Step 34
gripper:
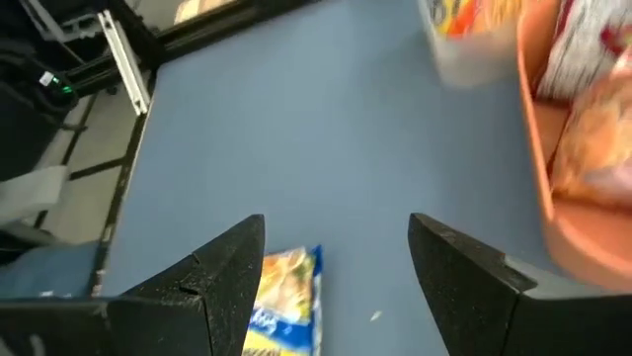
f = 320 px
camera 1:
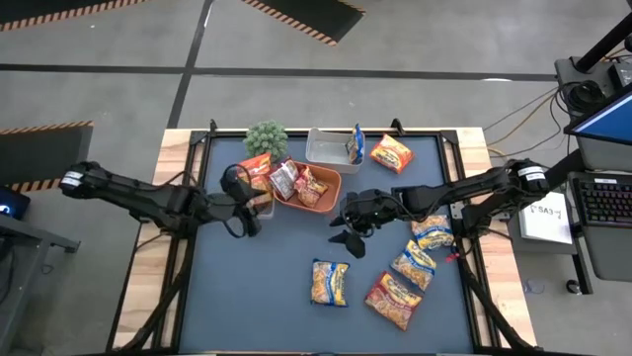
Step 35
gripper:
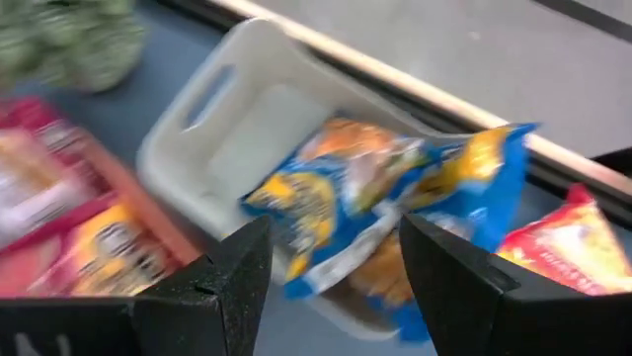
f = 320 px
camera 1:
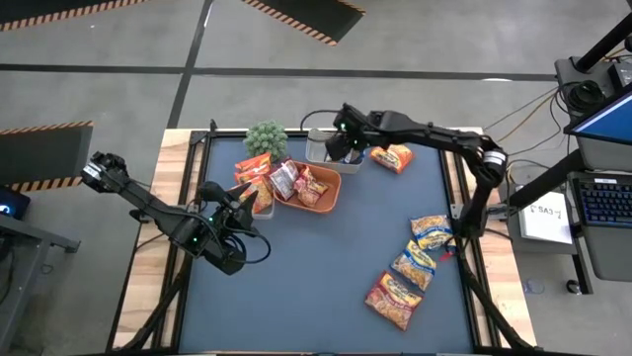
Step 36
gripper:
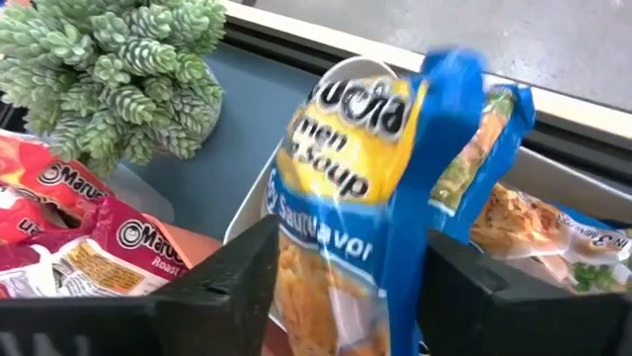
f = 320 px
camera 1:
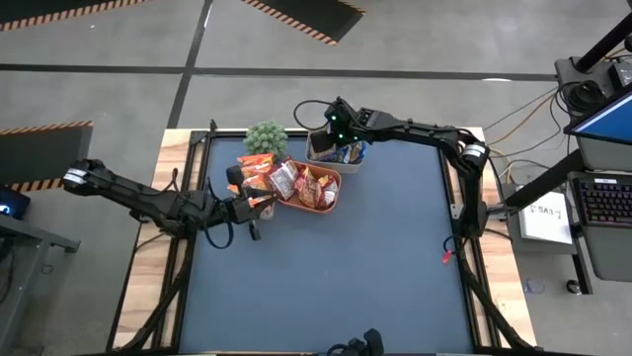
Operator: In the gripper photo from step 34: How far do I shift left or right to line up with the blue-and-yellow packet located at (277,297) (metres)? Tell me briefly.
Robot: Around 0.037 m to the left.
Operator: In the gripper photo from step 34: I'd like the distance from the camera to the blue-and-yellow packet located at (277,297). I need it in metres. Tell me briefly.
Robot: I'd say 0.235 m.
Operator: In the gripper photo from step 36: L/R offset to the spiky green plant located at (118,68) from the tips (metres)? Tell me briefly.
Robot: Approximately 0.120 m to the left.
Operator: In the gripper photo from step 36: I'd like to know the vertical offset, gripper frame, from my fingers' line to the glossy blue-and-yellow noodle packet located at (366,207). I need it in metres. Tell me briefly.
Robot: Just 0.019 m up.
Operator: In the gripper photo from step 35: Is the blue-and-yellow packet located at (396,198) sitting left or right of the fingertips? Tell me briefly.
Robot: Pretty sure it's right.
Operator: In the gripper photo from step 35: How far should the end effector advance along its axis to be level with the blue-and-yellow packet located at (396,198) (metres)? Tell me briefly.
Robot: That'd be 0.061 m.
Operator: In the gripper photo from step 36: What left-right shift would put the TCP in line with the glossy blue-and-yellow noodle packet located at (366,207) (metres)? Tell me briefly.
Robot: 0.003 m to the right, roughly.
